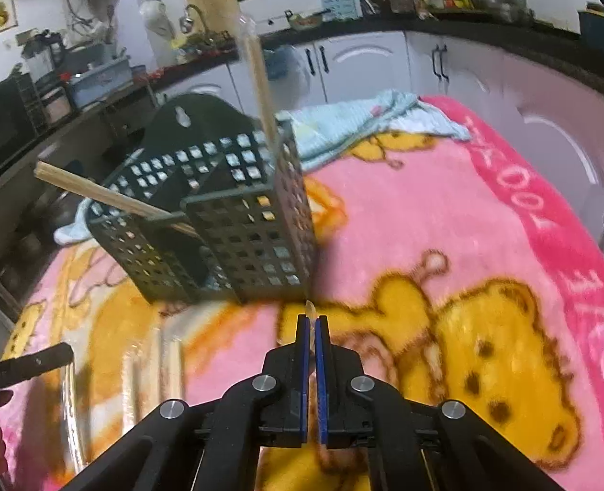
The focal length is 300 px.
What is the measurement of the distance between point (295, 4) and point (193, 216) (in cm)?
182.1

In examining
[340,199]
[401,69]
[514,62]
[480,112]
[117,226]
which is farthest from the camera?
[401,69]

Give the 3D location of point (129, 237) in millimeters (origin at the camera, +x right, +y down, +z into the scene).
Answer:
(-137, -7, 205)

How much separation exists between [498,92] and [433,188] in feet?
1.317

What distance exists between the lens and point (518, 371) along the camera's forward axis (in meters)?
0.138

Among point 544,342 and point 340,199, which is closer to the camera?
point 544,342

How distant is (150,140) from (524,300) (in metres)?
0.331

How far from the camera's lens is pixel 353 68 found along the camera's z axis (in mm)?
1129

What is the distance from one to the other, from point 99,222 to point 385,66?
4.289ft

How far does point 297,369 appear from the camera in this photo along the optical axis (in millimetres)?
89

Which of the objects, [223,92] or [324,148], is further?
[223,92]

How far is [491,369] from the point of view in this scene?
147 millimetres

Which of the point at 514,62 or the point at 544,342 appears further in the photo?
the point at 514,62

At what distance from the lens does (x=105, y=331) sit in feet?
0.827

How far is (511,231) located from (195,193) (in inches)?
10.47

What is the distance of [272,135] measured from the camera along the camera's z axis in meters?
0.199

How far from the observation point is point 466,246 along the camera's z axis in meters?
0.224

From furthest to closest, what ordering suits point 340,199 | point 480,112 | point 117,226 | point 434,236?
point 480,112, point 340,199, point 434,236, point 117,226

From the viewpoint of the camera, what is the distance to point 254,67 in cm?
18.3

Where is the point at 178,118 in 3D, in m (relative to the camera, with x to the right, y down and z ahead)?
(-0.100, -0.103, 0.208)

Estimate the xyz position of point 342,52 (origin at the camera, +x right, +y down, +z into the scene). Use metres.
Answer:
(0.172, -0.852, 1.084)

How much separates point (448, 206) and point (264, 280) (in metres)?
0.191

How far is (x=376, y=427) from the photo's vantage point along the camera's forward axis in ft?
0.201
